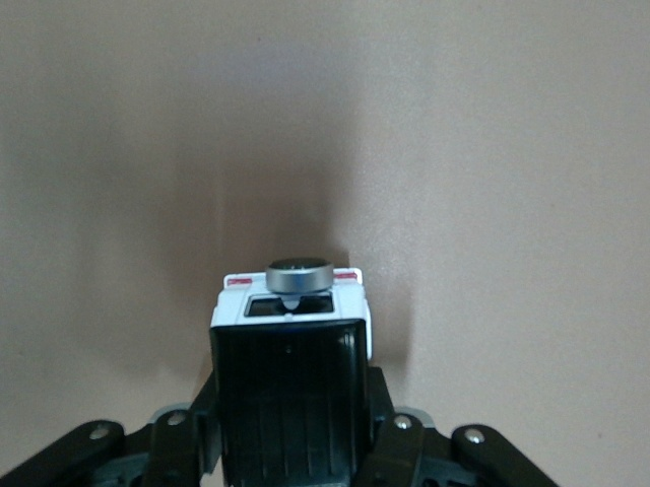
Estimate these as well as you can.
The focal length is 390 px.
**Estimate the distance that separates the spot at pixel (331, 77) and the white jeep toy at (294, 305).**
87 millimetres.

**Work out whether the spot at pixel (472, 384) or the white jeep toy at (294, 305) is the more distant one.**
The spot at pixel (472, 384).

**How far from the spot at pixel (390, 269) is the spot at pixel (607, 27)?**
128 millimetres.

